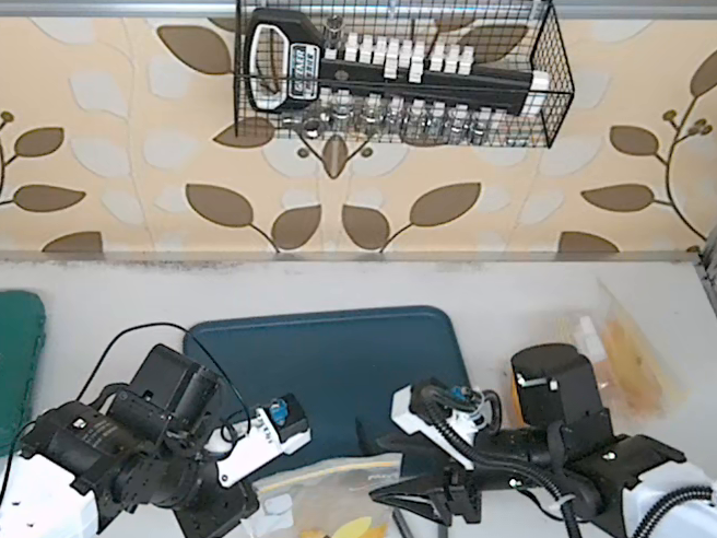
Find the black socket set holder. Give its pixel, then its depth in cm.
(290, 63), 86.0 cm
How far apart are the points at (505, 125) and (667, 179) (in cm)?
41.1
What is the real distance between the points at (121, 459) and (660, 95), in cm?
88.6
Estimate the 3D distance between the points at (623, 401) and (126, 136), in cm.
73.0
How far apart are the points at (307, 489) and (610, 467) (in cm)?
29.5
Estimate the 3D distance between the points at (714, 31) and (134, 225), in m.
0.817
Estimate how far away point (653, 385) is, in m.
0.916
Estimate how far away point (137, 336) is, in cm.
68.1
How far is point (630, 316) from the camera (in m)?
0.929
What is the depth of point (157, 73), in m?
1.024
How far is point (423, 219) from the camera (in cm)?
121.1
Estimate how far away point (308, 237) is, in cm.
124.5
